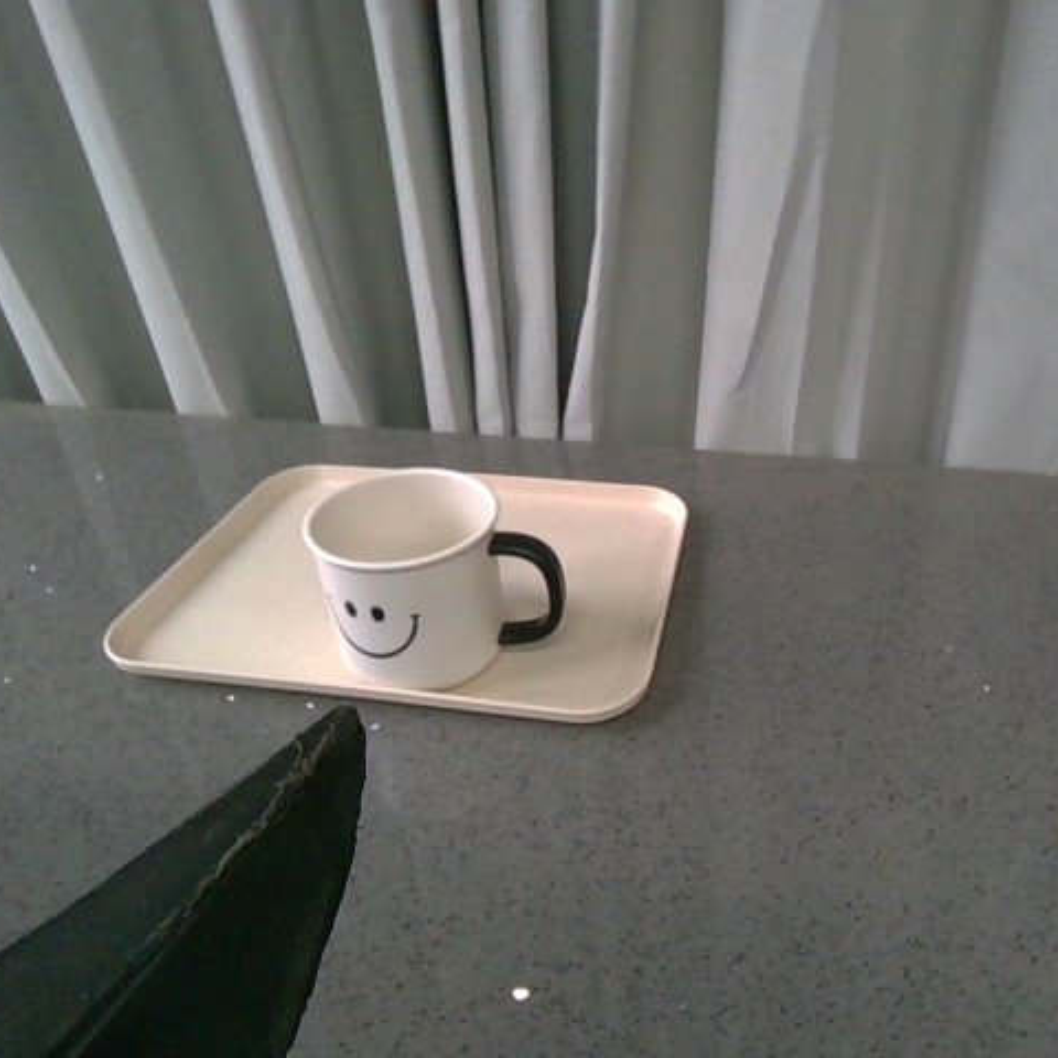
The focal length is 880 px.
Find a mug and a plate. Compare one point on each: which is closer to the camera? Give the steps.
Mug: pixel (404, 578), depth ~ 40.1 cm
Plate: pixel (219, 607), depth ~ 51.7 cm
Depths: 40.1 < 51.7
Closer to the camera: mug
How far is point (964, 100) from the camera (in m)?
0.535
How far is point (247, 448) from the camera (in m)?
0.687
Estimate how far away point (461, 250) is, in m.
0.642
